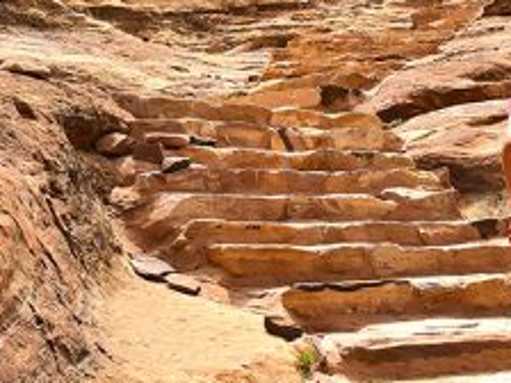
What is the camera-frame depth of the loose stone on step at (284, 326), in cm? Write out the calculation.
Opposite edges: (263, 319), (303, 334)
Real span parallel to the image plane ≈ 20.5 cm
Span in pixels = √((303 - 263)² + (334 - 319)²) = 43 px
Focal length ≈ 1090 px
Distance = focal length × real span / span in pixels = 1090 × 20.5 / 43 = 519.7 cm
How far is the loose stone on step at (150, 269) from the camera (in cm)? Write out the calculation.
Opposite edges: (129, 259), (176, 273)
Real span parallel to the image plane ≈ 25.1 cm
Span in pixels = √((176 - 129)² + (273 - 259)²) = 49 px
Distance = focal length × real span / span in pixels = 1090 × 25.1 / 49 = 558.3 cm
